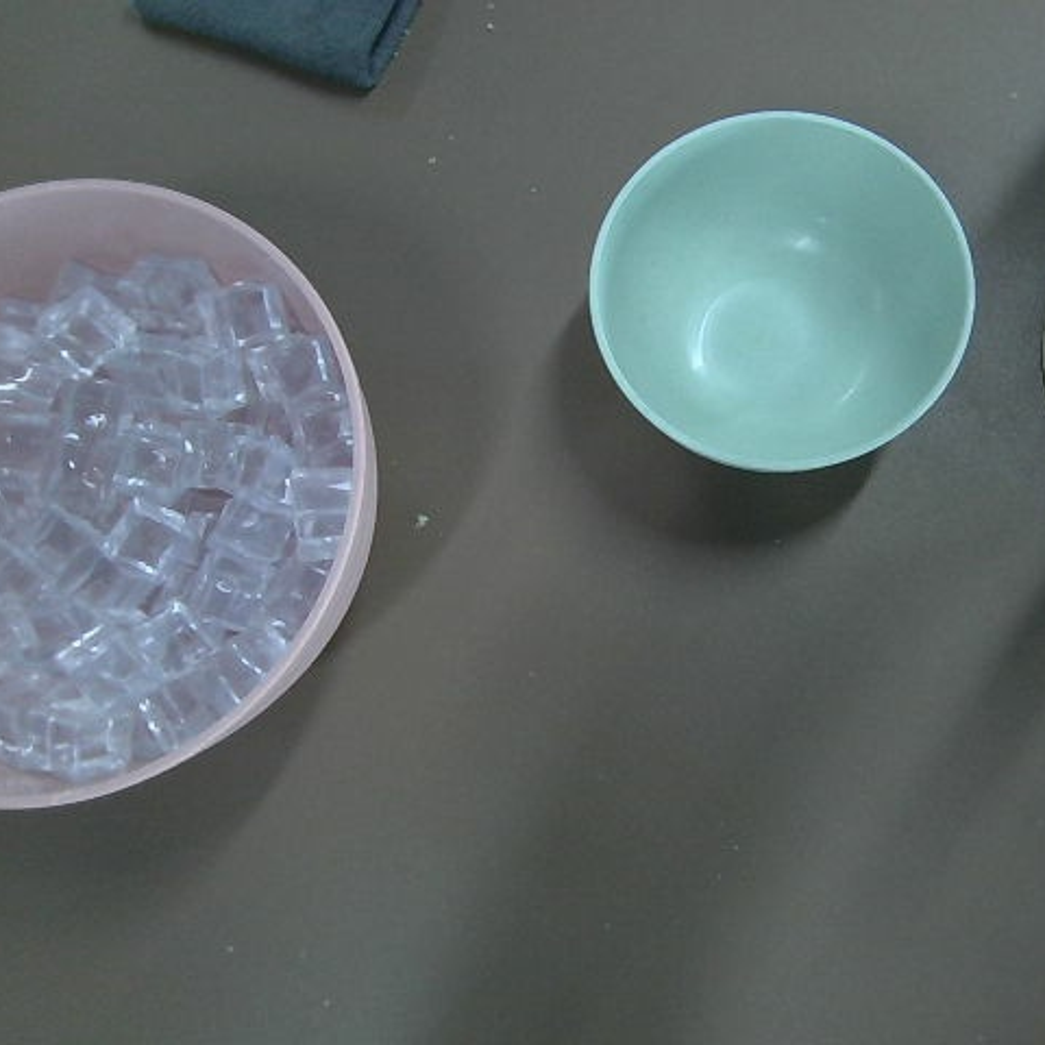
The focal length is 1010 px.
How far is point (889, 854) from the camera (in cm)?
36.8
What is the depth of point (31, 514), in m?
0.355
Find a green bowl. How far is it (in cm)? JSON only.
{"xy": [784, 277], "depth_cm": 40.4}
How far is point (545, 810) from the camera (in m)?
0.376
